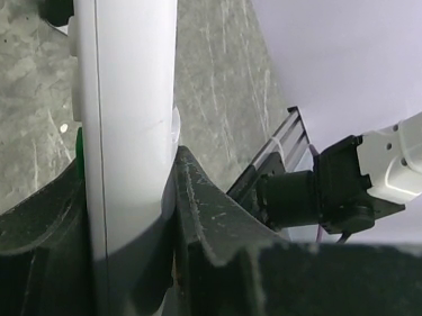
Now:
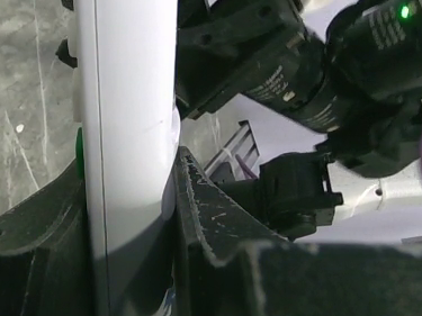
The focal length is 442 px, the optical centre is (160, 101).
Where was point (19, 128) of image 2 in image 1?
[63, 128]
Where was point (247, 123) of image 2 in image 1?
[296, 109]
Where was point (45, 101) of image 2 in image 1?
hidden
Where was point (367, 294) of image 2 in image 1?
on the gripper
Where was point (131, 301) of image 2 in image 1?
on the gripper
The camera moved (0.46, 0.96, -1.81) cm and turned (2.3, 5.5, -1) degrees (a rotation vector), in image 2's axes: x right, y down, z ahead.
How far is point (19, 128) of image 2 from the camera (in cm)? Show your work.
Same point in image 1: (63, 128)
Lens distortion: small
Without the rotation = (63, 128) rotated by (-2.3, -5.5, 1) degrees = (16, 145)
Parallax in y = 145 - 128 = 17 px
Pixels from centre = 145 - 101 = 44 px
Depth = (focal length · move down - pixels from centre · move ahead) / parallax = (442 · 0.96 - 44 · (-1.81)) / 17 = (424.32 - (-79.64)) / 17 = 503.96 / 17 = 29.6 cm
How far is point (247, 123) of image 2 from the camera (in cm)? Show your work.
Same point in image 1: (296, 109)
Lens distortion: small
Without the rotation = (296, 109) rotated by (-2.3, -5.5, 1) degrees = (251, 128)
Parallax in y = 128 - 123 = 5 px, too small to triangulate
Depth by eye ≈ 81.7 cm
